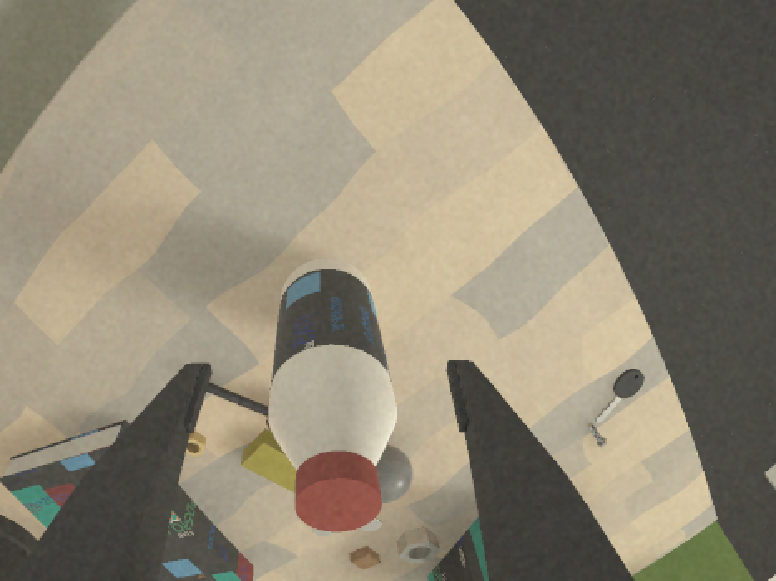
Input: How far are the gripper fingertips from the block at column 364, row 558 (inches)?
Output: 12.8
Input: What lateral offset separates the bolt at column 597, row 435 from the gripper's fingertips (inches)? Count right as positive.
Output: +8.2
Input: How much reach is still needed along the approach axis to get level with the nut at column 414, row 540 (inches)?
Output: 3.7
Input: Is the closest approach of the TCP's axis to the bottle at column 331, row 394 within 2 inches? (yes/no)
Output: yes
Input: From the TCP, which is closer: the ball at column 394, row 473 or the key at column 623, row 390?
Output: ball
